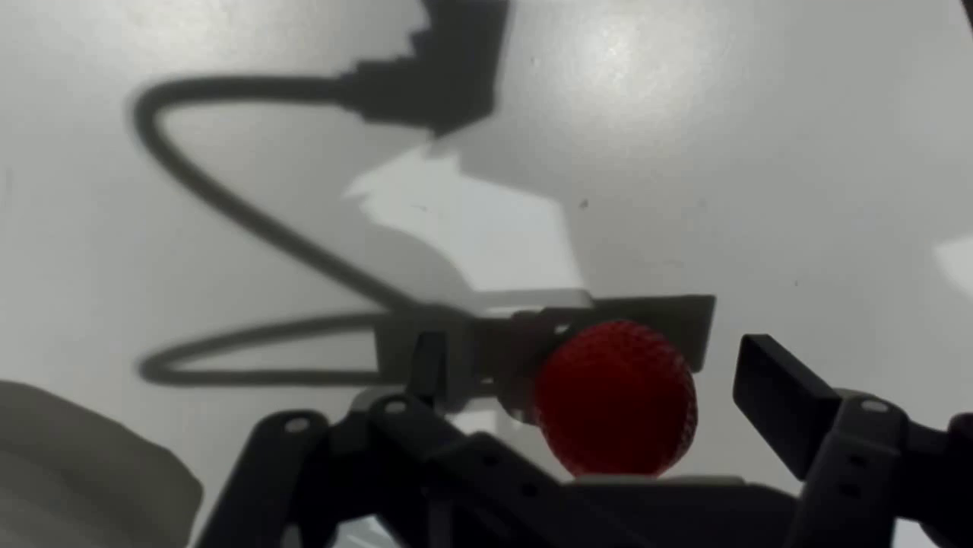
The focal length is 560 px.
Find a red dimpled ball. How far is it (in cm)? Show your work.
Pixel: (613, 383)
Opposite edges: (534, 398), (695, 398)
Span in pixels = 695 - 534 = 161 px
Physical span ~ 4.4 cm
Depth = focal length * physical span / span in pixels = 560 * 4.4 / 161 = 15.3 cm
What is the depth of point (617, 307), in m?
0.173
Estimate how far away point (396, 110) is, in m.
0.143
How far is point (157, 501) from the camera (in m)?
0.177
